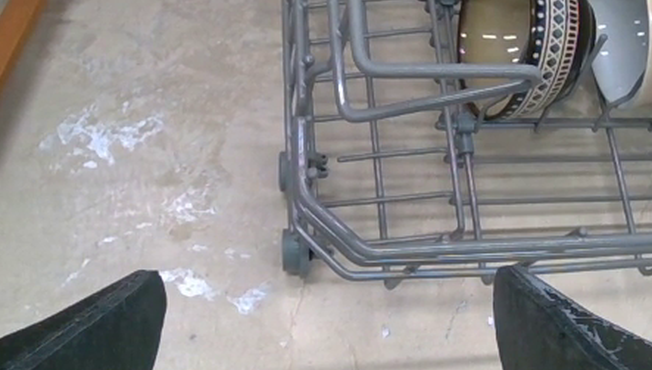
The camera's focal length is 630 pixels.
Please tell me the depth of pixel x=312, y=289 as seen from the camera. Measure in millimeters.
Approximately 407 mm.
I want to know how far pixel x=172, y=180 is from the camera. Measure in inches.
Approximately 16.6 in.
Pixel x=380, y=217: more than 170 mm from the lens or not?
Yep.
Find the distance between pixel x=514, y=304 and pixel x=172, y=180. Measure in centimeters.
Approximately 32.7 cm.
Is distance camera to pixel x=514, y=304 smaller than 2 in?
Nope.
